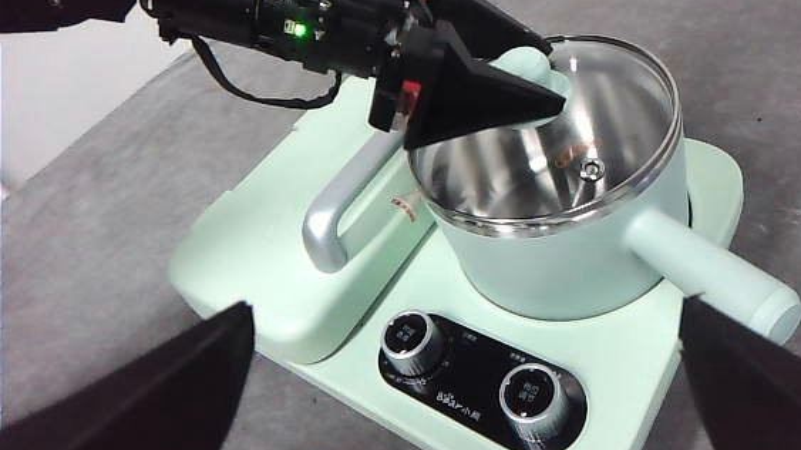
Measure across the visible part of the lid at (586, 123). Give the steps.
Actual size ≈ 14.4 cm
Edge pixels: (458, 226), (660, 64)
Apparent size = √((660 − 458)² + (226 − 64)²) = 259 px
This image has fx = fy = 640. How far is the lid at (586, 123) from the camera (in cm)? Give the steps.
Distance from the camera = focal length × actual size / apparent size = 640 × 14.4 / 259 = 35.6 cm
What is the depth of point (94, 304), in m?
0.596
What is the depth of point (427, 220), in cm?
44.7
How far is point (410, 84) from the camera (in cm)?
30.6
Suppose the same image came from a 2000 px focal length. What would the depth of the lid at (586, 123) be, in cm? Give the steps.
Distance from the camera = focal length × actual size / apparent size = 2000 × 14.4 / 259 = 111.2 cm
